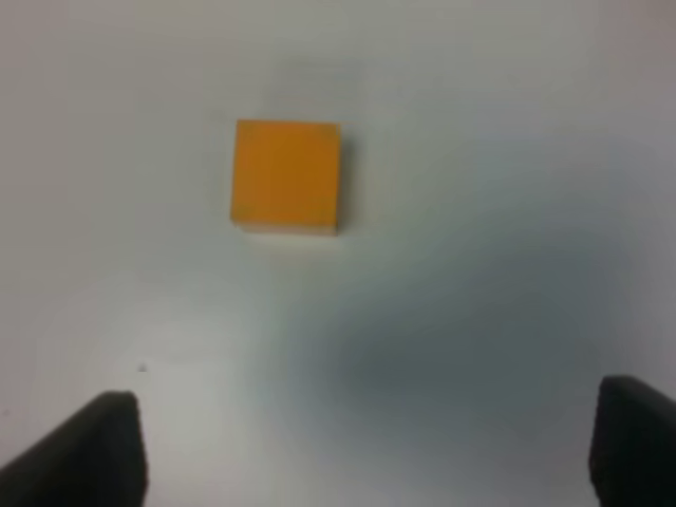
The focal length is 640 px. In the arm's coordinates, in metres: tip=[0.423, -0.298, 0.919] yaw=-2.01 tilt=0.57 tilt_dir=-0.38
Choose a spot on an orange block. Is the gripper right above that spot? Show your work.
Orange block: at (287, 174)
Spot straight below the gripper: (347, 386)
Offset right in the picture ≈ -0.023 m
Offset up in the picture ≈ 0.083 m
Picture right, in the arm's axes = (cos(yaw), sin(yaw)) = (cos(-2.01), sin(-2.01)) = (-0.425, -0.905)
Picture up, in the arm's axes = (-sin(yaw), cos(yaw)) = (0.905, -0.425)
Move = offset right × picture right + offset up × picture up = -0.023 × (-0.425, -0.905) + 0.083 × (0.905, -0.425) = (0.085, -0.014) m
New position = tip + move = (0.423, -0.298) + (0.085, -0.014) = (0.508, -0.312) m
Length of the move = √(0.085² + (-0.014)²) = 0.086 m
Lined up (within 0.02 m)? 0.086 ≥ 0.02, so no
